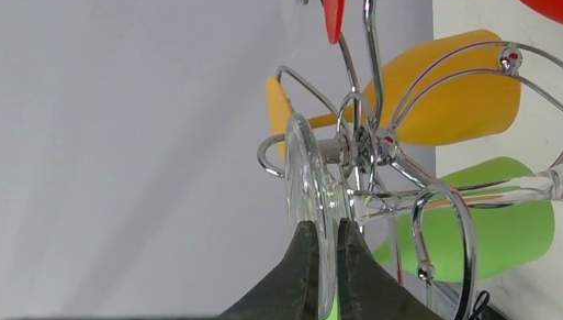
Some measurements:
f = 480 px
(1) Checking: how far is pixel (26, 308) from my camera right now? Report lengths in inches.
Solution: ~32.6 in
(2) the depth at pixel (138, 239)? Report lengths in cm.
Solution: ~83.1 cm
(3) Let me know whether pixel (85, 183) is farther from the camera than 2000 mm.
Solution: No
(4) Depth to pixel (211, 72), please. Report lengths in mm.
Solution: ~786 mm
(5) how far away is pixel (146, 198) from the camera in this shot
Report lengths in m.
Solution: ~0.817 m
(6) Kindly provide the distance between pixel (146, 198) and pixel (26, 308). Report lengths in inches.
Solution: ~10.6 in
